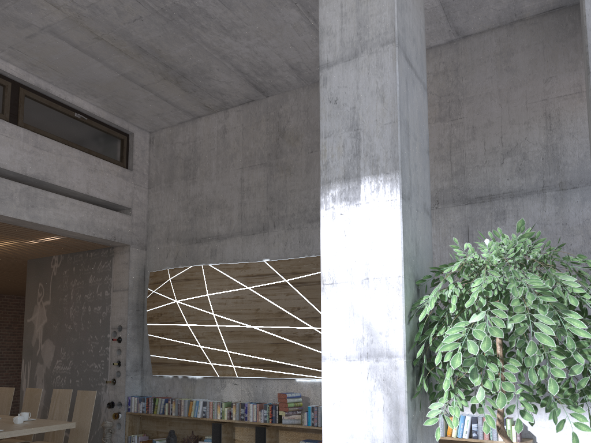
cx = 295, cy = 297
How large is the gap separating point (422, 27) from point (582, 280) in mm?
1623

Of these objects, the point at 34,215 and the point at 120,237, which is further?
the point at 120,237

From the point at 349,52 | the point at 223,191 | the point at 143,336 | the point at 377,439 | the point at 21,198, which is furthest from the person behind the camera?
the point at 143,336

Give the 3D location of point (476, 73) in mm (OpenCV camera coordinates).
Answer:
(1978, -2452, 5533)

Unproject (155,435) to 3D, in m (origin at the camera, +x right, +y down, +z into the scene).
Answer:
(-2.04, 2.00, 7.36)

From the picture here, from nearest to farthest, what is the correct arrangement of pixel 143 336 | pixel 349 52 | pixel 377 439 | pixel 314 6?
pixel 377 439 → pixel 349 52 → pixel 314 6 → pixel 143 336

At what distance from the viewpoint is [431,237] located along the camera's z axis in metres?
2.65

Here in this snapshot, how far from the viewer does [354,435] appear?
7.38 feet

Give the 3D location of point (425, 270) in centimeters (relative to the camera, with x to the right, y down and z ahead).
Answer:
(64, -13, 251)

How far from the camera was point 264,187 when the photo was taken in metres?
6.81

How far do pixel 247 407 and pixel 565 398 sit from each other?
4748mm

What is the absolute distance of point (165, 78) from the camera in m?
6.44

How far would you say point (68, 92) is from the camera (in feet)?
22.2

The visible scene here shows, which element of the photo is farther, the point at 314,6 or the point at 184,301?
the point at 184,301

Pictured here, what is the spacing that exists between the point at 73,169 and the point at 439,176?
473 cm

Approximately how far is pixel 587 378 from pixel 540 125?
163 inches

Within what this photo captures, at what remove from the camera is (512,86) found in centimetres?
533

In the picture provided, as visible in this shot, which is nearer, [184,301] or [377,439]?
[377,439]

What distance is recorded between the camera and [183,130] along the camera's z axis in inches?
302

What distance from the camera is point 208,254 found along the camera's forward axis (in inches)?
283

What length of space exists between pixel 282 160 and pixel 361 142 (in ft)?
14.8

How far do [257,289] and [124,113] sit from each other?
3372mm

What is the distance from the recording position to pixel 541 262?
2147 millimetres
